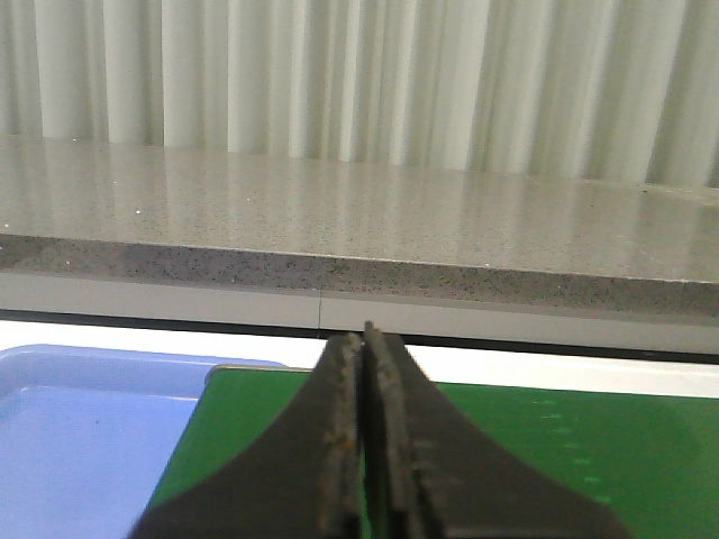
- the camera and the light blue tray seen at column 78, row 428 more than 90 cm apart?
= No
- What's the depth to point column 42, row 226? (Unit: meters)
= 0.595
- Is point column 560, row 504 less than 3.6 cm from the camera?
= No
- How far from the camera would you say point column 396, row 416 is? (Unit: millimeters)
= 84
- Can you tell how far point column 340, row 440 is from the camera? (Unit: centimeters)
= 7.8
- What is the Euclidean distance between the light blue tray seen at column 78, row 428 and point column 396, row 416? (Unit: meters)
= 0.420
